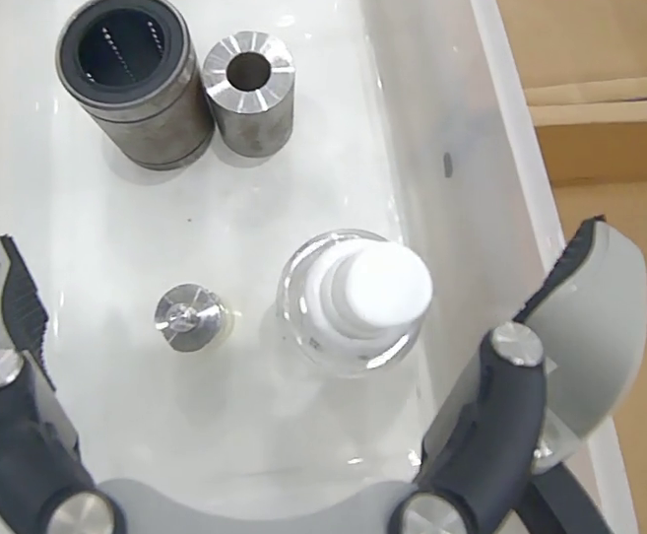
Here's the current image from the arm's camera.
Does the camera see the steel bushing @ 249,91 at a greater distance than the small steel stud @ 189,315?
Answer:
yes
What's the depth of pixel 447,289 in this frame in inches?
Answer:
8.1 inches
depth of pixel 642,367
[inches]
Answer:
8.9 inches
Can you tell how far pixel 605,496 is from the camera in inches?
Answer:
4.9 inches
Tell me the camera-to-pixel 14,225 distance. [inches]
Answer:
8.5 inches
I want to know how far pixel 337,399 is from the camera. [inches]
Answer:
8.7 inches
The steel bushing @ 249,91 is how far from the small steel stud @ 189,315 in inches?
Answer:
3.9 inches
